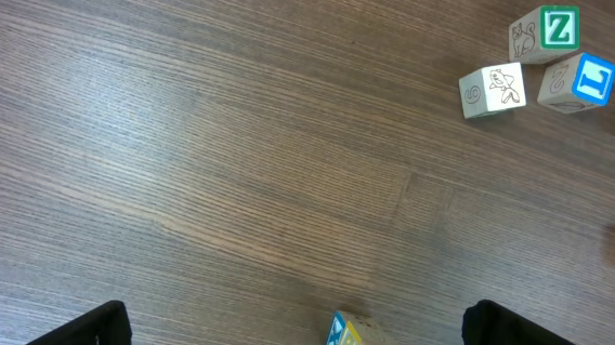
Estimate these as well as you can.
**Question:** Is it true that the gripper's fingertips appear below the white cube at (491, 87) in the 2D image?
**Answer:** yes

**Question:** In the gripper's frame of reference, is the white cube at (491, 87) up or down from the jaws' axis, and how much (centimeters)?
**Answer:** 3.4 up

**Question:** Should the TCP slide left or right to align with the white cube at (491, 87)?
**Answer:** right

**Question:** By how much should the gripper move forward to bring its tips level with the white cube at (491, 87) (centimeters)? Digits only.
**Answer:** 17.6

